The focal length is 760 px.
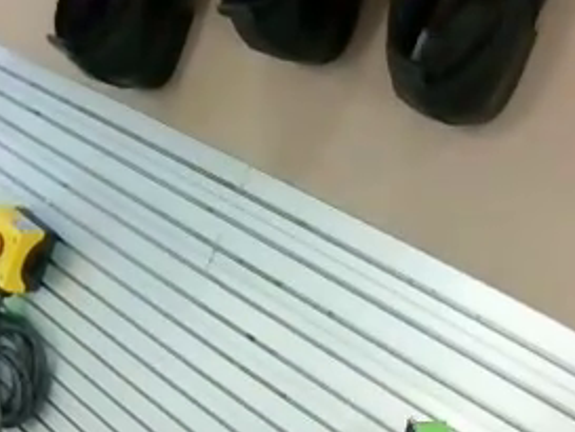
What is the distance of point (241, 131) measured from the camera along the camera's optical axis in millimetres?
575

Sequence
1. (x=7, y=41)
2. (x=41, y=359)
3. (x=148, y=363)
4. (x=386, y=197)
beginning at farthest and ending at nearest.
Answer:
(x=41, y=359), (x=148, y=363), (x=7, y=41), (x=386, y=197)

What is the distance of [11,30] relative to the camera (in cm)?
72.9

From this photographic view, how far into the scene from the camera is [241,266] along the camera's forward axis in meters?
0.733

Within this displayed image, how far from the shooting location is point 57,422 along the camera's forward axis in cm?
85.9

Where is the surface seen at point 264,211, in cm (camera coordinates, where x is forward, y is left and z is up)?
(72.3, 2.1, 0.4)

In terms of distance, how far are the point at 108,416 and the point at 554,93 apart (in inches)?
23.37

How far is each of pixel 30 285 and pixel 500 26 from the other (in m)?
0.650

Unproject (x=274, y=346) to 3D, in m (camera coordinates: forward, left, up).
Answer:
(0.710, 0.011, -0.122)

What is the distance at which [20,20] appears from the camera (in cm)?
72.2

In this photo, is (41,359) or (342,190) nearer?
(342,190)

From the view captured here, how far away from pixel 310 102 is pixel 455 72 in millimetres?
146

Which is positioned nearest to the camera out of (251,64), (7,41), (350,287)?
(251,64)

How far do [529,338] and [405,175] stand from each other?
0.613 feet

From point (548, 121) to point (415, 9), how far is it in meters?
0.108

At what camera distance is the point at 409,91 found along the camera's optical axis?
1.429 feet

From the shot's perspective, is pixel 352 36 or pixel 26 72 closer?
pixel 352 36

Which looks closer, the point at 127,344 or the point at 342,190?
the point at 342,190

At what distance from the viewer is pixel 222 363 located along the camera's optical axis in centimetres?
74.0

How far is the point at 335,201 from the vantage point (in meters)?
0.532

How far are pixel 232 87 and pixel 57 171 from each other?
378 millimetres

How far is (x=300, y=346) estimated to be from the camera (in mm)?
696

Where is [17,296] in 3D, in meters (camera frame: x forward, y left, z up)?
(0.905, 0.332, -0.099)
